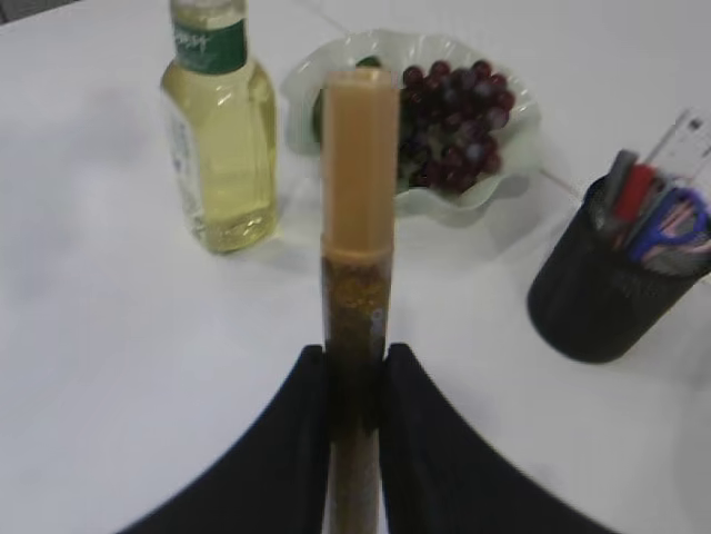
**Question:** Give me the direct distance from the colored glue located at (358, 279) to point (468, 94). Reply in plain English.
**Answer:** Point (468, 94) lies at a distance from the colored glue located at (358, 279) of about 394 mm.

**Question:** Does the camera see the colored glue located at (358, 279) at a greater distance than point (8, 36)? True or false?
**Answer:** False.

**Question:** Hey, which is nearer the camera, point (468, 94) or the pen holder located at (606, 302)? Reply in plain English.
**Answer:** Comparing how far point (468, 94) and the pen holder located at (606, 302) are from the camera, the nearer is the pen holder located at (606, 302).

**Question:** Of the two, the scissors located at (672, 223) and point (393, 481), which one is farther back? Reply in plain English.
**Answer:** Of the pair the scissors located at (672, 223) and point (393, 481), the one farther out is the scissors located at (672, 223).

